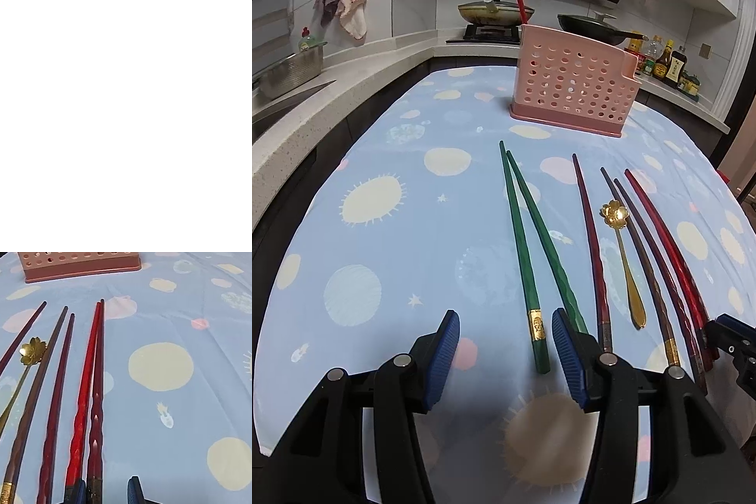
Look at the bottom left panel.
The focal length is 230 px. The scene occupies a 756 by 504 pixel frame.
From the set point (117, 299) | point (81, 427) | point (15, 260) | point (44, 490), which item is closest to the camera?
point (44, 490)

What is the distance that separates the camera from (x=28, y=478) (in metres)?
0.124

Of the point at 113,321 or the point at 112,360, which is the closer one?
the point at 112,360

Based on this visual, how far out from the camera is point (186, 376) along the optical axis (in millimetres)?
174

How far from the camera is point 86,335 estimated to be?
21.4cm

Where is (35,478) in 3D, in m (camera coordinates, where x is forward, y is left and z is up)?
(0.125, 0.055, -0.060)

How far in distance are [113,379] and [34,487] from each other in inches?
3.74

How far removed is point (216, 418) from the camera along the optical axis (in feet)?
0.485

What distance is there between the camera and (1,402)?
0.553 ft

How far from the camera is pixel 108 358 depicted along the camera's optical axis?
0.630 ft

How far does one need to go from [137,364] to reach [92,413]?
5.6cm

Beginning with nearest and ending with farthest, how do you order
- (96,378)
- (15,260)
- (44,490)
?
(44,490) < (96,378) < (15,260)

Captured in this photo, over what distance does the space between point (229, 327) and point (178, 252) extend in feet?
0.809

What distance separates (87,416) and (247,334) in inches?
6.89

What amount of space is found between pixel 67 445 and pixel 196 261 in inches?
14.41

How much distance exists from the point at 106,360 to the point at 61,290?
0.541 ft

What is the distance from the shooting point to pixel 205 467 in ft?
0.412

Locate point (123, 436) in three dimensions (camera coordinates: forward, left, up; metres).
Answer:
(0.143, 0.002, -0.036)

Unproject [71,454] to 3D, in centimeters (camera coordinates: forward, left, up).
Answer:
(13.4, 3.3, -4.6)

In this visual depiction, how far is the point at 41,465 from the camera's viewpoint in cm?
13.0

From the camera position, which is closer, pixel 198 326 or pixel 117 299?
pixel 198 326

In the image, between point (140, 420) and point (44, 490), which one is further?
point (140, 420)

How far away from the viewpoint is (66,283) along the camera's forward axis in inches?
12.13
